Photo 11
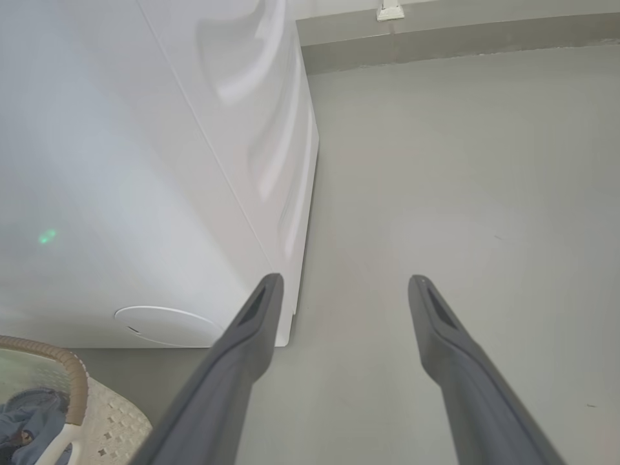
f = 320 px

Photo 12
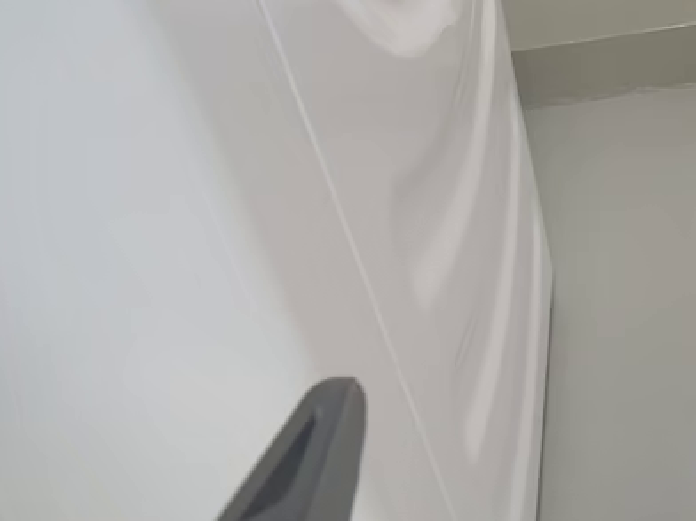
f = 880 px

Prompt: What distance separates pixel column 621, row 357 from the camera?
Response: 62.1 centimeters

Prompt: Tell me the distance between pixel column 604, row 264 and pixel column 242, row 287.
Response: 53.6 centimeters

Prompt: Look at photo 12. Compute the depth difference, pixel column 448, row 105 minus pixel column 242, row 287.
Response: 17.7 centimeters

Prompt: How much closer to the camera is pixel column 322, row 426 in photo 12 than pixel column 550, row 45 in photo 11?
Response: 57.3 centimeters

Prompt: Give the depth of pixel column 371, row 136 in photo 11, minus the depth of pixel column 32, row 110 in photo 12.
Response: 39.7 centimeters

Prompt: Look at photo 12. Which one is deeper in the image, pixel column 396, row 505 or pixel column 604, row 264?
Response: pixel column 604, row 264

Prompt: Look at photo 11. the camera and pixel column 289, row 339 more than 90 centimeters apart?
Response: nope

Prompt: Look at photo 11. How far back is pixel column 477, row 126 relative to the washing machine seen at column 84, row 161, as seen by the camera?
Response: 38.8 centimeters

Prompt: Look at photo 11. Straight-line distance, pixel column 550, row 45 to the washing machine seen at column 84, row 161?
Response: 92.7 centimeters

